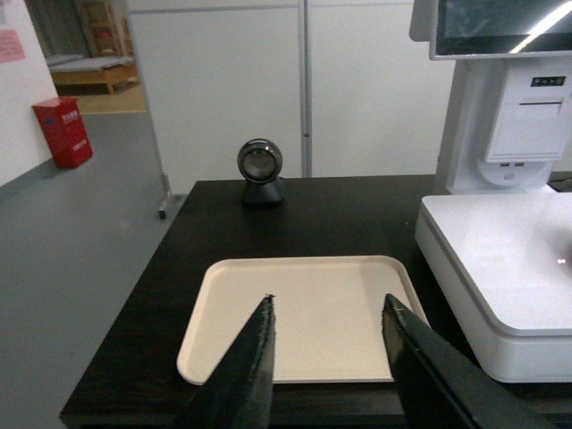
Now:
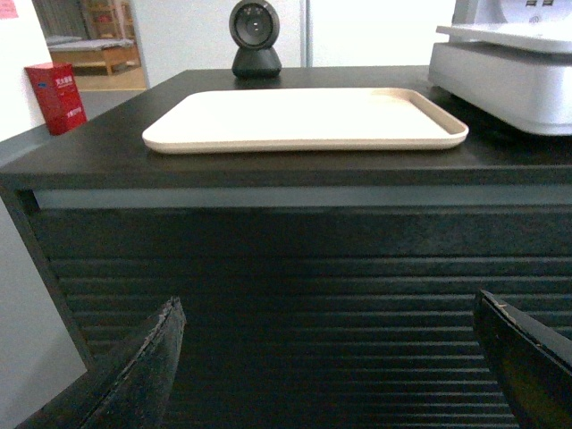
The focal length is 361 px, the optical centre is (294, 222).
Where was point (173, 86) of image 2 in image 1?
[189, 224]
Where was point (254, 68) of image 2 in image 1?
[260, 200]
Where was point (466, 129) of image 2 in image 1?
hidden
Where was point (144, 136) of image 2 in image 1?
[179, 367]
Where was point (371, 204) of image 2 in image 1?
out of view
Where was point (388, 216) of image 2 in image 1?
out of view
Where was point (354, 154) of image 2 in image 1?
[348, 387]
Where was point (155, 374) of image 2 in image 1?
on the gripper
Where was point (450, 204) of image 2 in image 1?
out of view
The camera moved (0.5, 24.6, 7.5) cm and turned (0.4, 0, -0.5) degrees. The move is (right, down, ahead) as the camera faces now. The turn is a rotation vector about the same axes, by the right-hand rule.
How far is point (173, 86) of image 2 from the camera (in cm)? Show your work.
In image 1: (189, 224)
Lens distortion: small
Without the rotation = (189, 224) rotated by (-0.4, 0, 0.5) degrees = (189, 226)
Shift in y = 226 - 86 = 140 px
Pixels from centre = 226 - 222 = 4 px
Depth = (focal length * move down - pixels from centre * move ahead) / shift = (361 * 24.6 - 4 * 7.5) / 140 = (8880.6 - 30) / 140 = 8850.6 / 140 = 63.2 cm
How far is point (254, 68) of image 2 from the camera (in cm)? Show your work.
In image 1: (260, 200)
Lens distortion: small
Without the rotation = (260, 200) rotated by (-0.4, 0, 0.5) degrees = (260, 202)
Shift in y = 202 - 68 = 134 px
Pixels from centre = 202 - 222 = -20 px
Depth = (focal length * move down - pixels from centre * move ahead) / shift = (361 * 24.6 - (-20) * 7.5) / 134 = (8880.6 - (-150)) / 134 = 9030.6 / 134 = 67.4 cm
